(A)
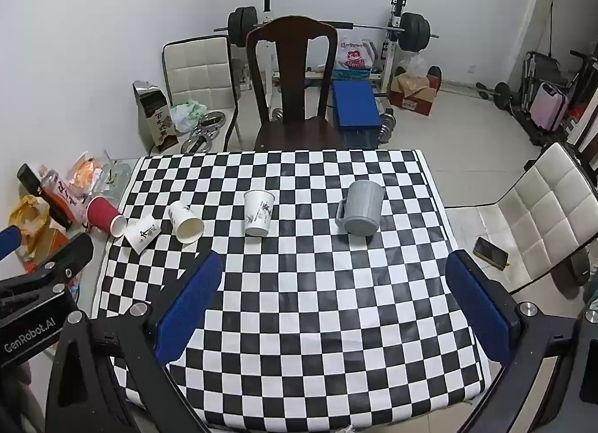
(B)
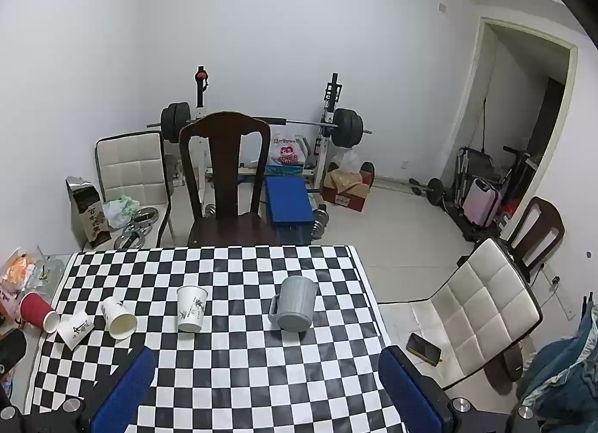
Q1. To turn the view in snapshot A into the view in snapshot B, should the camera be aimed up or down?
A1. up

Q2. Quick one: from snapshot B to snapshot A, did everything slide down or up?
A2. up

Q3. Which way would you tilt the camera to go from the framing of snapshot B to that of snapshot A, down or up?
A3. down

